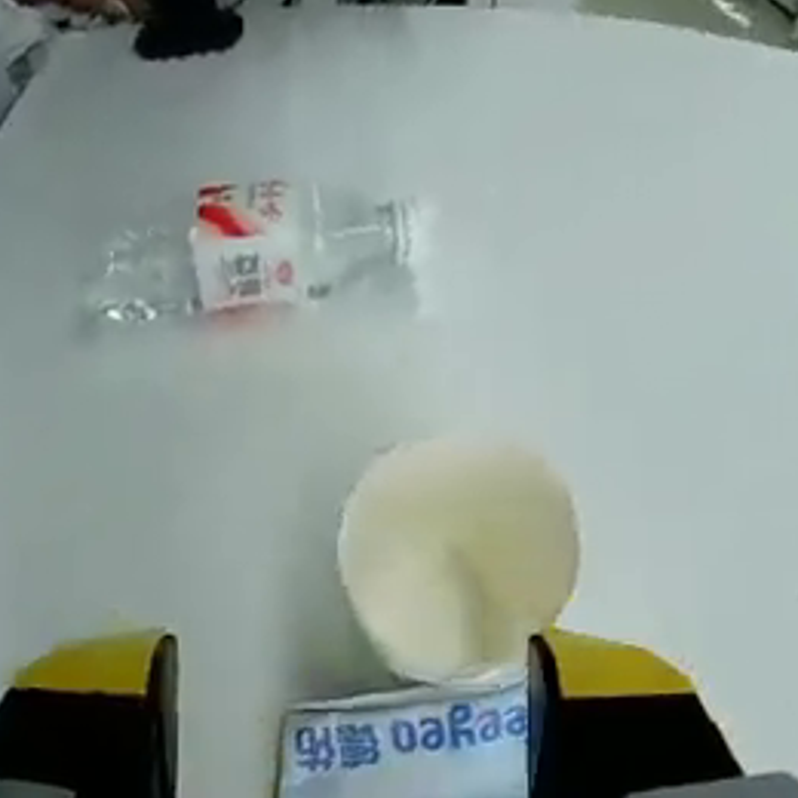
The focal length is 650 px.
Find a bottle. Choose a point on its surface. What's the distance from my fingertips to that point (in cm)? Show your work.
Where the fingertips would meet: at (395, 610), depth ≈ 12.8 cm
Bottle: at (274, 244), depth ≈ 28.7 cm
Ahead = object depth − fingertip depth = 28.7 − 12.8 = 15.9 cm
Right of the fingertips ≈ -4.1 cm
Down from the fingertips ≈ -10.1 cm
Straight-line distance = √(ahead² + right² + down²) = √(15.9² + (-4.1)² + (-10.1)²) = 19.3 cm
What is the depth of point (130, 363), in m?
0.305
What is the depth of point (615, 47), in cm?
54.9
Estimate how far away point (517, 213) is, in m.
0.377
